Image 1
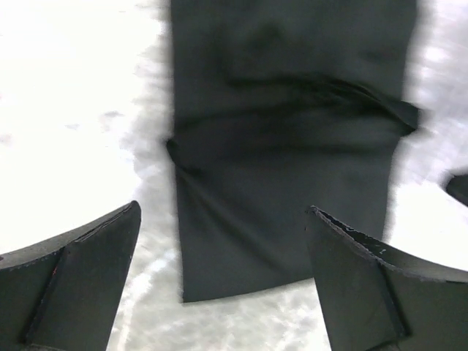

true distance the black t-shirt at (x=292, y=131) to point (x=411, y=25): 5.3 in
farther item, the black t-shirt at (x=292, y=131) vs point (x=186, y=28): The black t-shirt at (x=292, y=131)
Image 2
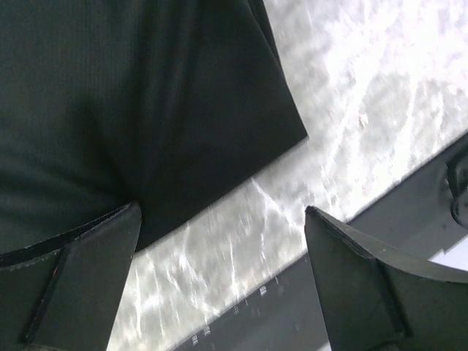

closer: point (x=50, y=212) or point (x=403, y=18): Point (x=50, y=212)
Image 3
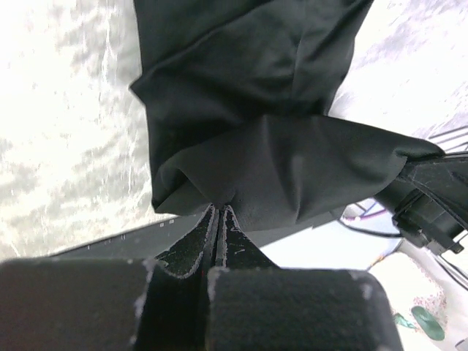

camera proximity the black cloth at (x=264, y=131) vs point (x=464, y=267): The black cloth at (x=264, y=131)
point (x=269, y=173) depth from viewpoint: 7.2 in
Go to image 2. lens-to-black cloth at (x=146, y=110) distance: 5.0 in
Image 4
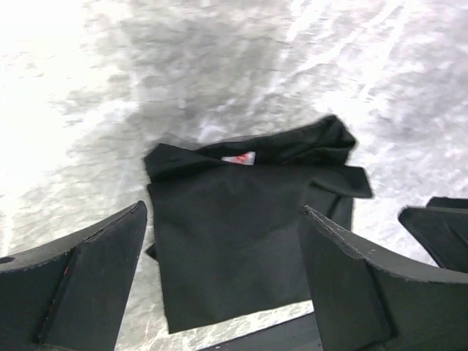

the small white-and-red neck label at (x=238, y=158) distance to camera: 10.3 in
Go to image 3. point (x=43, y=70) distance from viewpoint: 7.0 in
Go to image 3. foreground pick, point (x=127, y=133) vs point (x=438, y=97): Point (x=127, y=133)
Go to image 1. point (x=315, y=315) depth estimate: 12.9 in
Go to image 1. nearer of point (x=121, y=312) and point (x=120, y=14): Point (x=120, y=14)
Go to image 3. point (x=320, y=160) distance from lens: 7.7 in
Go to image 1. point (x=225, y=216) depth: 9.6 in
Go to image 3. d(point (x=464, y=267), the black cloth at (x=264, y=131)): 13.1 in
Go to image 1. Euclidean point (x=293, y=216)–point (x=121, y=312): 7.0 in
